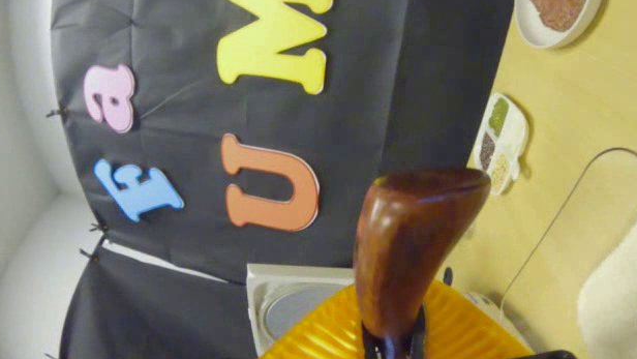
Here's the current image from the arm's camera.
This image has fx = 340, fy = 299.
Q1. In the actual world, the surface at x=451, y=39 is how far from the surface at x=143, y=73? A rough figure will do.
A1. 82 centimetres

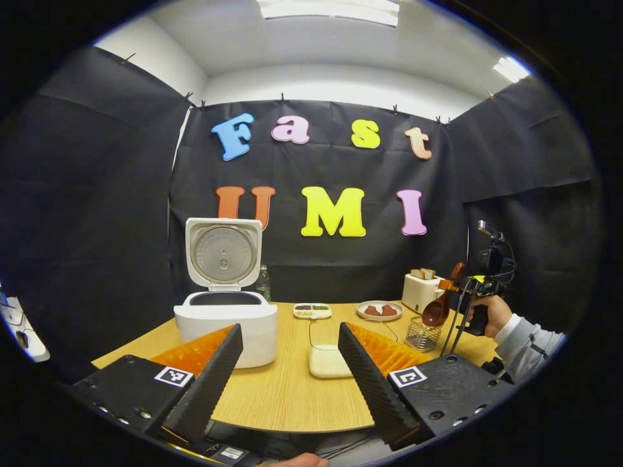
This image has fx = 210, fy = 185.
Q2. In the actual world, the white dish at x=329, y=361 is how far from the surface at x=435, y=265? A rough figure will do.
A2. 86 centimetres

